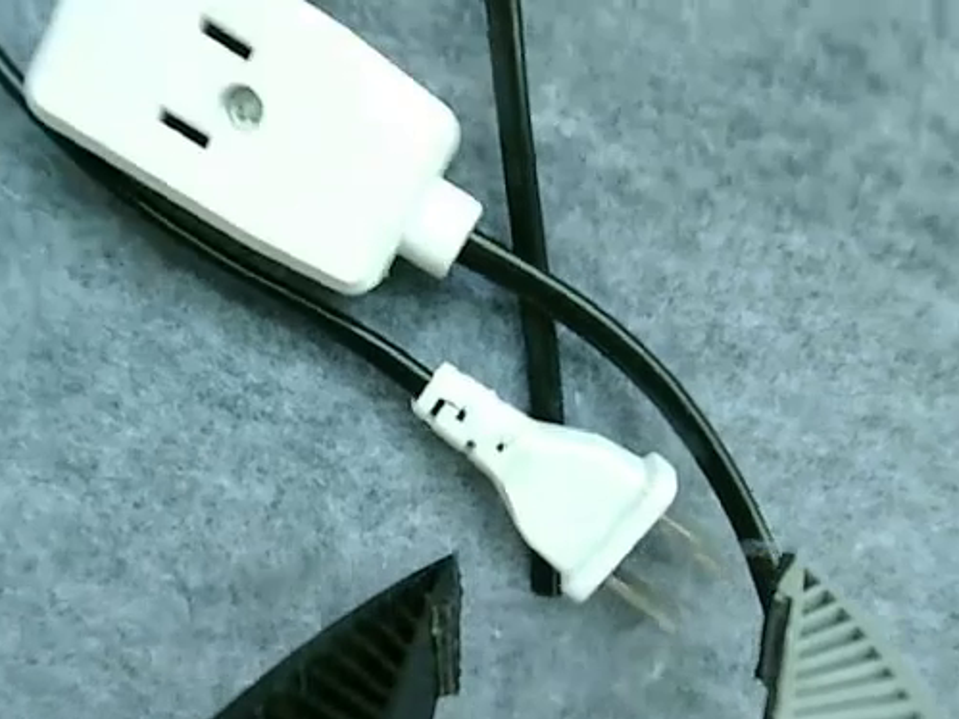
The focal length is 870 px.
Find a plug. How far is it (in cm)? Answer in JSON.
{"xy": [565, 502], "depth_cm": 13.0}
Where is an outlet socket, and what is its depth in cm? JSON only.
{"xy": [246, 137], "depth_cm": 10.9}
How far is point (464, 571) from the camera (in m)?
0.145
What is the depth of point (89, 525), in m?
0.145
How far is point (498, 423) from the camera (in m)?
0.129
